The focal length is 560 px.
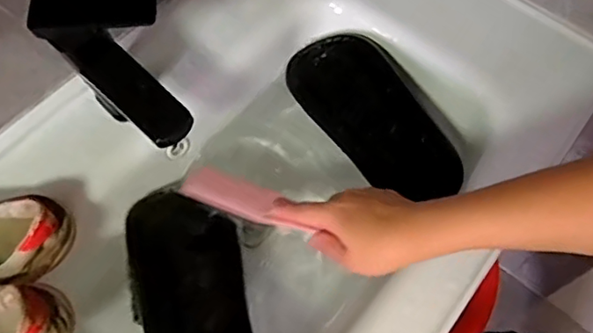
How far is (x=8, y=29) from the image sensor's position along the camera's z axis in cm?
55.4

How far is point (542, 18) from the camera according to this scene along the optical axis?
2.099 feet

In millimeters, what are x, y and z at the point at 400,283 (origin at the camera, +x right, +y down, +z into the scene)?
(102, 111, 539)

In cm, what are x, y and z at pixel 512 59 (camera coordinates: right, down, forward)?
(25.2, -12.5, 61.7)

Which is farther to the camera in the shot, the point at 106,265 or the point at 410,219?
the point at 106,265

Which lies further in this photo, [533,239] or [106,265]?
[106,265]

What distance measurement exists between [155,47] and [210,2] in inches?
3.40

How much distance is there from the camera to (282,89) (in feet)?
2.32

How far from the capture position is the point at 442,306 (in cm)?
52.6

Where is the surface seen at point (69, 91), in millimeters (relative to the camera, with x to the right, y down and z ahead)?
(-241, -83, 639)

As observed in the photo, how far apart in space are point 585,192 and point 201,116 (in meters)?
0.42

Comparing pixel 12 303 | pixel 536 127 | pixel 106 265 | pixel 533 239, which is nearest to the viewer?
pixel 533 239

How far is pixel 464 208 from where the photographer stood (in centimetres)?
43.5

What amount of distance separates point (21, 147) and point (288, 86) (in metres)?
0.29

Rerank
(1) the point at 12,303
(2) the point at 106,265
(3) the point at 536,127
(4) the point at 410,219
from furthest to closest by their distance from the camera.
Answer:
(2) the point at 106,265, (3) the point at 536,127, (1) the point at 12,303, (4) the point at 410,219

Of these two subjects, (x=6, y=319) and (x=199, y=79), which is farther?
(x=199, y=79)

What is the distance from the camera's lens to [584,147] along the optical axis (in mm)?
788

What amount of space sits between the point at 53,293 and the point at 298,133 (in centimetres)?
31.6

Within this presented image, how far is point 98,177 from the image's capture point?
621 mm

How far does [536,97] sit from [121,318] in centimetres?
51.3

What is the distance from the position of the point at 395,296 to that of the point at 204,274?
18.8 centimetres

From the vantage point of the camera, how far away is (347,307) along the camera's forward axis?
595mm

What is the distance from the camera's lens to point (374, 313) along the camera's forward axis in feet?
1.74
